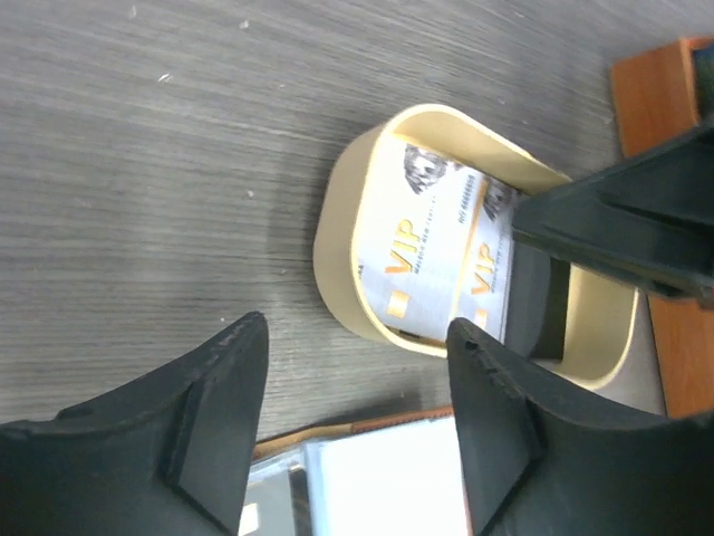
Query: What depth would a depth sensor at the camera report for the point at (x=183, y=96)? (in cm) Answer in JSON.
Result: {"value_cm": 18.8}
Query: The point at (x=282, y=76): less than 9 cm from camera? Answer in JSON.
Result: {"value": false}
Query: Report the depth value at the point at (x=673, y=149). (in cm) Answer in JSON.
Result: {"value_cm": 18.7}
